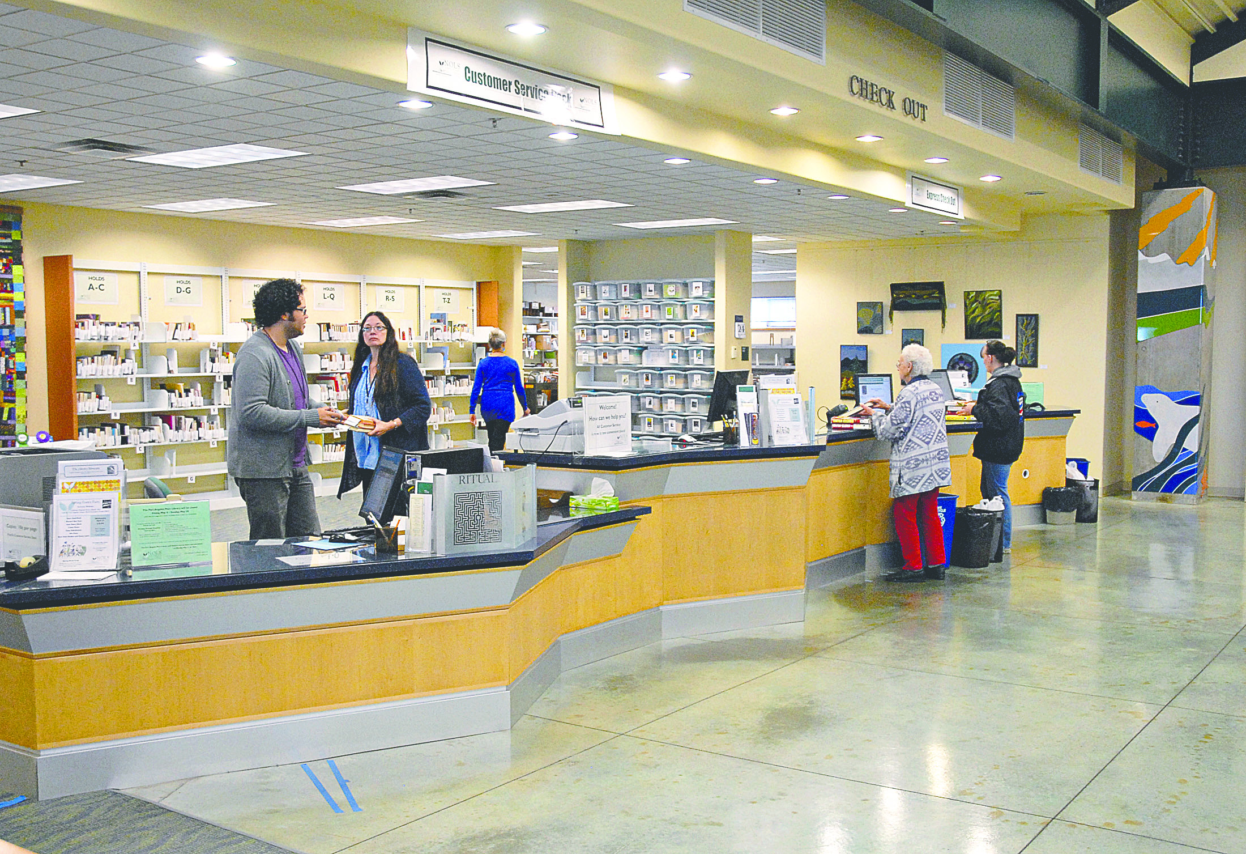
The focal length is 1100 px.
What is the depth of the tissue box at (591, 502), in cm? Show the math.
Endpoints: (569, 502), (619, 503)
Physical size ~ 25.4 cm
Apparent size = sqrt((619 - 569)**2 + (503 - 502)**2) = 50 px
Distance from the camera = focal length * physical size / apparent size = 1100 * 25.4 / 50 = 558.8 cm
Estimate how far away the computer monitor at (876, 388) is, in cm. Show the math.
Endpoints: (856, 388), (892, 388)
Physical size ~ 30.1 cm
Apparent size = 892 - 856 = 36 px
Distance from the camera = focal length * physical size / apparent size = 1100 * 30.1 / 36 = 919.7 cm
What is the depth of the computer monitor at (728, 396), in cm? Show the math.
Endpoints: (731, 370), (720, 420)
Physical size ~ 32.5 cm
Apparent size = sqrt((731 - 720)**2 + (420 - 370)**2) = 51 px
Distance from the camera = focal length * physical size / apparent size = 1100 * 32.5 / 51 = 701.0 cm
